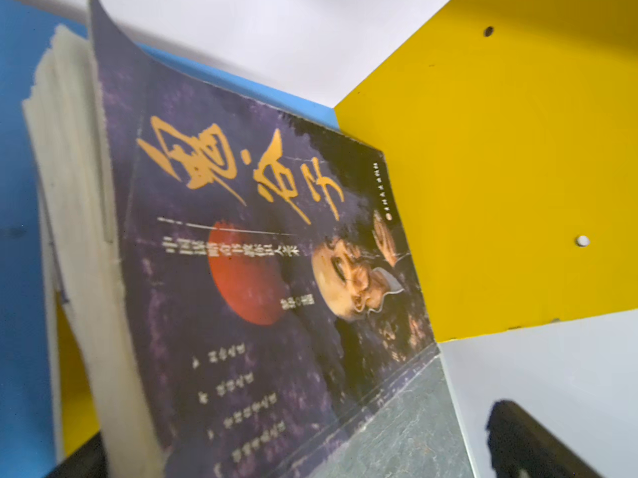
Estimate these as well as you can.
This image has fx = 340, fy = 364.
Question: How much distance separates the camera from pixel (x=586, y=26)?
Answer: 17.0 centimetres.

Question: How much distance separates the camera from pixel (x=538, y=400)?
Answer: 49.7 centimetres.

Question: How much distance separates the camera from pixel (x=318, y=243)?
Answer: 15.8 centimetres.

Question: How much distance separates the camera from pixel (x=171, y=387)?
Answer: 8.2 centimetres.

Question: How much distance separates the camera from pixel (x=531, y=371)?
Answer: 50.6 centimetres.

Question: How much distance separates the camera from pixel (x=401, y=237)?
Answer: 24.3 centimetres.

